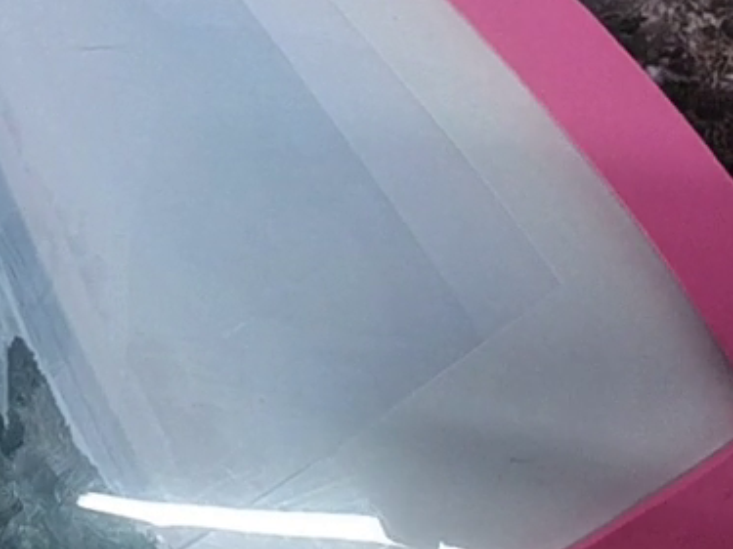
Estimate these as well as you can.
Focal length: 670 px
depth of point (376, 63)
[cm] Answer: Point (376, 63) is at a depth of 15.1 centimeters.
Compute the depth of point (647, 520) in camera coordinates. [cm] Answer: Point (647, 520) sits 11.7 centimeters from the camera.
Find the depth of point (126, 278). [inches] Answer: Looking through the camera, point (126, 278) is about 6.8 inches away.
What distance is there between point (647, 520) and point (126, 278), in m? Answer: The real-world distance between point (647, 520) and point (126, 278) is approximately 0.141 meters.
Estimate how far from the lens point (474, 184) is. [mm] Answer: From where the picture was taken, point (474, 184) is about 141 millimeters away.
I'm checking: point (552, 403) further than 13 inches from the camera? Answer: no
